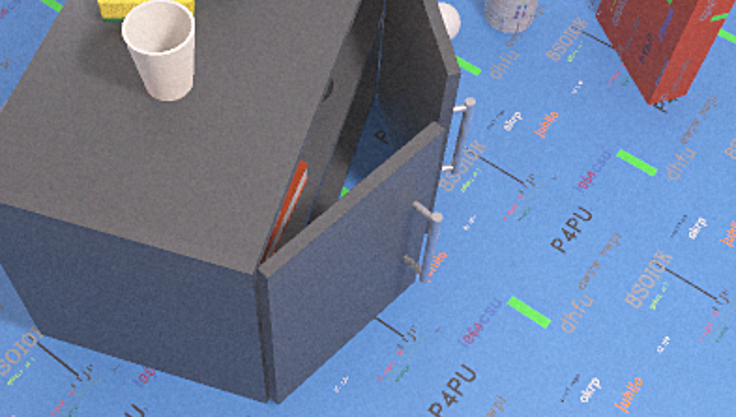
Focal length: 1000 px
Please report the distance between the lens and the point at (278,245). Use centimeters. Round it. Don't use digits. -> one hundred six centimetres
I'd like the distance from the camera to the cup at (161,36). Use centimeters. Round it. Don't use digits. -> ninety-four centimetres
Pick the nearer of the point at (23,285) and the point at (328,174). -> the point at (23,285)
